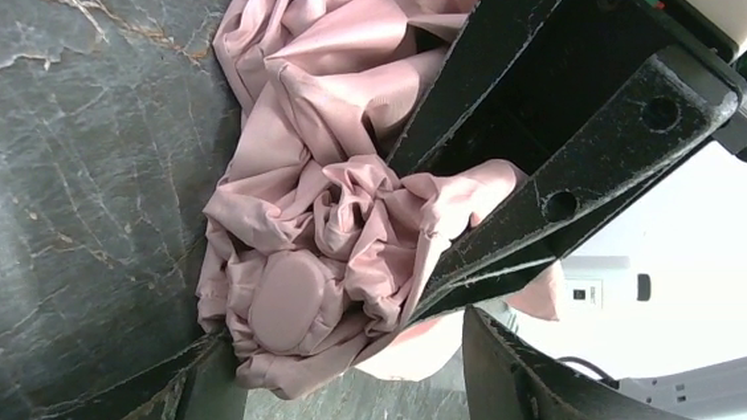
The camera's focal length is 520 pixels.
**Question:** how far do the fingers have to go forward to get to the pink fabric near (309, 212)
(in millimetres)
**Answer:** Roughly 8 millimetres.

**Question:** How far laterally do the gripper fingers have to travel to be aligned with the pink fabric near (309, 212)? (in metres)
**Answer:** 0.011 metres left, approximately.

